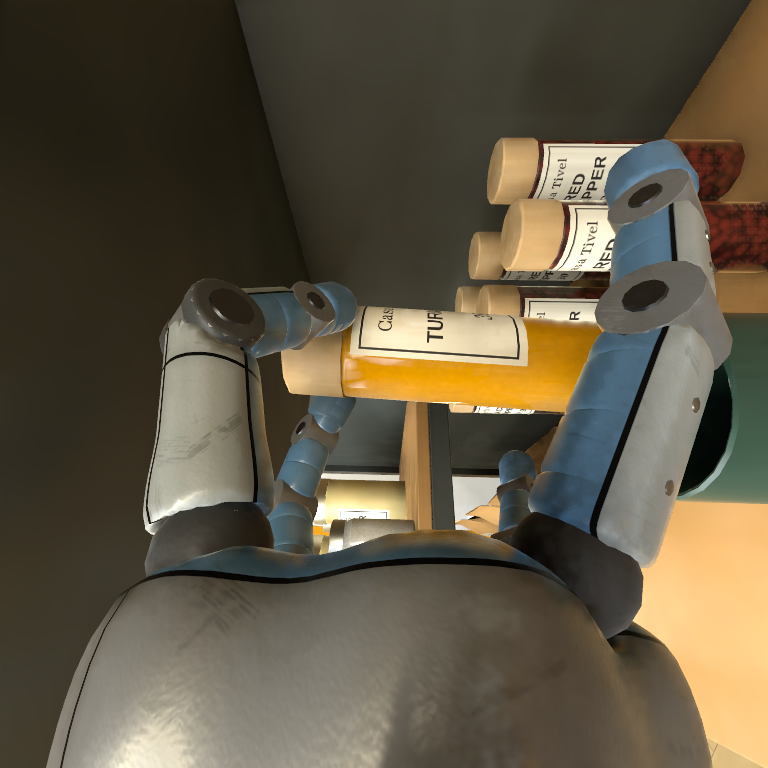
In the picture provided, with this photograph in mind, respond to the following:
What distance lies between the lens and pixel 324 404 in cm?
13.3

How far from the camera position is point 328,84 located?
0.229 m

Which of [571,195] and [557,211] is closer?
[557,211]

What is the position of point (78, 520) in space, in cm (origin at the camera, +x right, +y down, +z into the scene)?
(-9.2, 4.1, 10.4)

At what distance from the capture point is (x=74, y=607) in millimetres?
103

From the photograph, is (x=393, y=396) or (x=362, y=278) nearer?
(x=393, y=396)

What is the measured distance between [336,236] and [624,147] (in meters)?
0.230

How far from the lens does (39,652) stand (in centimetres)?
9.3

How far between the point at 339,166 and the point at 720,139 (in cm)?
25.0

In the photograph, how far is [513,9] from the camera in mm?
196

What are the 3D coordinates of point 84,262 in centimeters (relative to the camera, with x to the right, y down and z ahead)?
(-9.1, -3.7, 10.4)

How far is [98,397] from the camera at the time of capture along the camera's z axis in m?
0.110

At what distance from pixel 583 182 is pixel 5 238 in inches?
9.93

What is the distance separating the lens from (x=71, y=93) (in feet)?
0.324

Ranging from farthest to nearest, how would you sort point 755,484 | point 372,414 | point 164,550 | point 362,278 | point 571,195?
point 372,414
point 362,278
point 571,195
point 755,484
point 164,550

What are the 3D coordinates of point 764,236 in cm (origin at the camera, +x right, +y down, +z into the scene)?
(18.2, -7.0, 16.3)

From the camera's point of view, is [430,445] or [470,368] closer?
[470,368]

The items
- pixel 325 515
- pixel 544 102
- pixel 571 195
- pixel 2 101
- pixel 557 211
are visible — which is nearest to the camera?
pixel 2 101

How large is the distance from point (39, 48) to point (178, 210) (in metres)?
0.060

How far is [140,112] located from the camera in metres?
0.125

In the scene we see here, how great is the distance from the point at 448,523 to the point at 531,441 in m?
0.562

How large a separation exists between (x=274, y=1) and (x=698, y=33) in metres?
0.249

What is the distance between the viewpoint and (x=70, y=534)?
101 millimetres
